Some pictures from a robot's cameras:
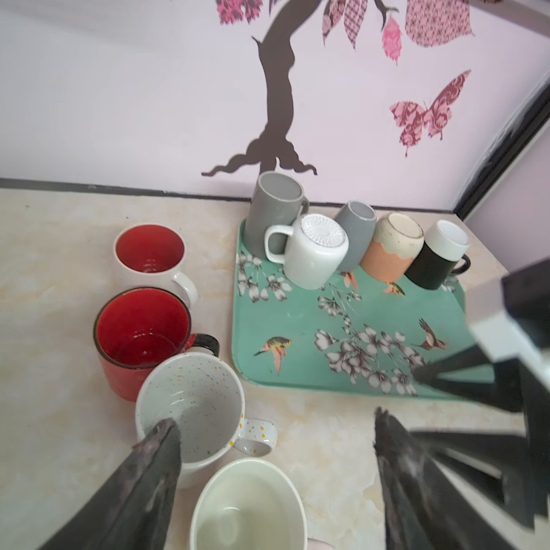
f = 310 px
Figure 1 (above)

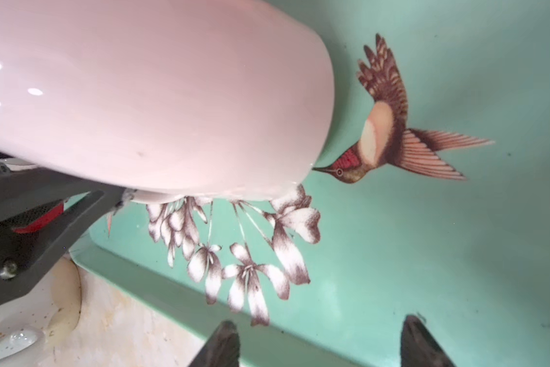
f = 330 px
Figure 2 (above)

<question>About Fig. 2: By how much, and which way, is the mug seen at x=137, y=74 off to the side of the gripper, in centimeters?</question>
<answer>Measured sideways from the fingers, the position of the mug seen at x=137, y=74 is 5.0 centimetres to the left.</answer>
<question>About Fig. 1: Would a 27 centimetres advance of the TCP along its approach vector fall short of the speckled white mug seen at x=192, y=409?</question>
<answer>no</answer>
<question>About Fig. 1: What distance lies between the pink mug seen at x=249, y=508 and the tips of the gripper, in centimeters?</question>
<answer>The gap between the jaw tips and the pink mug seen at x=249, y=508 is about 25.2 centimetres.</answer>
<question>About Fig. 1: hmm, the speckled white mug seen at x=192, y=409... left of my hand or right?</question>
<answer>Horizontally, the speckled white mug seen at x=192, y=409 is offset from the gripper to the left.</answer>
